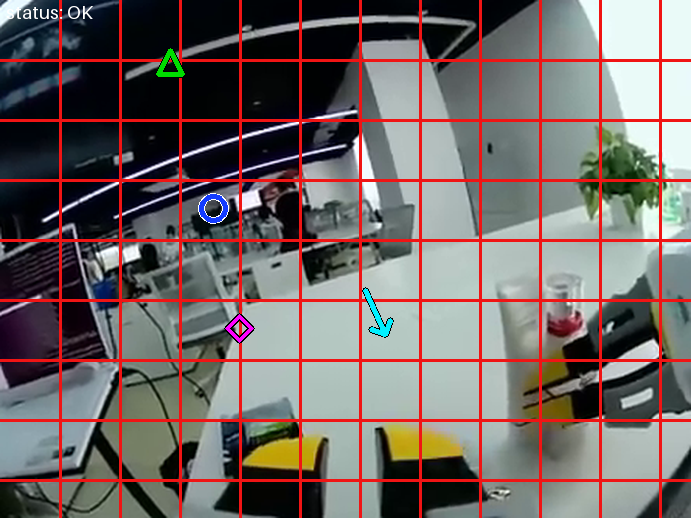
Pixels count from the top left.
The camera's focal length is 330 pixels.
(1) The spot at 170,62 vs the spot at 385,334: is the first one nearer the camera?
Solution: No
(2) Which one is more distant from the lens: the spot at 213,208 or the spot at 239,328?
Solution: The spot at 213,208
